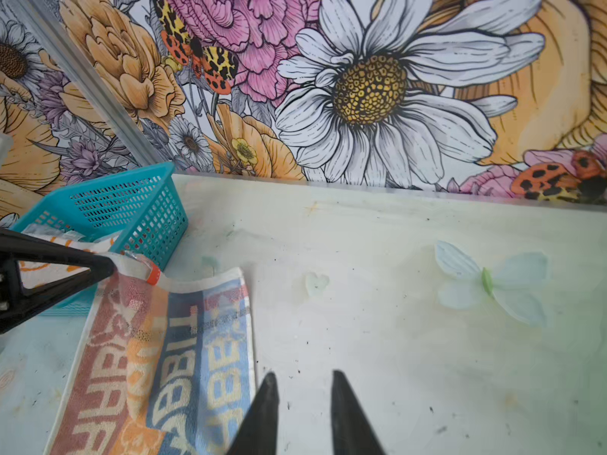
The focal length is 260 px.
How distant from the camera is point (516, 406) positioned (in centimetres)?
19.5

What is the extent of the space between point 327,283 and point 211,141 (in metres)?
0.425

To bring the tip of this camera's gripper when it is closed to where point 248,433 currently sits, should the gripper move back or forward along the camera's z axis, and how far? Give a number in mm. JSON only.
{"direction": "back", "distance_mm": 29}

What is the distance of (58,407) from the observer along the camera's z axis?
32.1 centimetres

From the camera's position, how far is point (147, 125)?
0.654 meters

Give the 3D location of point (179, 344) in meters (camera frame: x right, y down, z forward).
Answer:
(-0.162, 0.144, 0.328)

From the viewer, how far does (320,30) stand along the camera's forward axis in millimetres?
321

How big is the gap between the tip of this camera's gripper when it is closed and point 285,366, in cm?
19.8

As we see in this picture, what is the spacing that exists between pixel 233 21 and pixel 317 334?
0.404 meters

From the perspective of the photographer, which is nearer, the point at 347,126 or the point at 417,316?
the point at 417,316

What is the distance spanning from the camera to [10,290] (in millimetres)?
186

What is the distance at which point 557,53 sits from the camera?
0.238 meters

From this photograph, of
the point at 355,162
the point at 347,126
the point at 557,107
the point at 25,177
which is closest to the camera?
the point at 557,107

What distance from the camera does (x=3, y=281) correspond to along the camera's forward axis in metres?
0.183

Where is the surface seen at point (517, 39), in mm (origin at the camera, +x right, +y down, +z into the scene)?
(198, -162, 245)

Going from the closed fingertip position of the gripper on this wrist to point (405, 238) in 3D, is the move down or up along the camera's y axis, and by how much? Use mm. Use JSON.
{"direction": "up", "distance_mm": 41}

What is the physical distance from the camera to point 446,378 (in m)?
0.220

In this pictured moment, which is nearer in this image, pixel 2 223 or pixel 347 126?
pixel 347 126

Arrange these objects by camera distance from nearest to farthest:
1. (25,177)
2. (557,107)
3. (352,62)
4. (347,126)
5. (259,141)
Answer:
(557,107), (352,62), (347,126), (259,141), (25,177)

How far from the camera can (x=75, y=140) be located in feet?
1.974

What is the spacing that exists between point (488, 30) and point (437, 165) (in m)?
0.149

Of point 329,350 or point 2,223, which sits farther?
point 2,223

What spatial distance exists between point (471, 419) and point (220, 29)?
0.520 meters

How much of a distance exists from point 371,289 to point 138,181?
1.494ft

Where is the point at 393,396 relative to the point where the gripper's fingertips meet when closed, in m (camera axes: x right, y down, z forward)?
(0.083, 0.088, 0.131)

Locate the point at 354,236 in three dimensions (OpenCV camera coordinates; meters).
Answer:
(0.071, 0.013, 0.357)

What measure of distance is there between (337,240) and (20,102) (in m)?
0.684
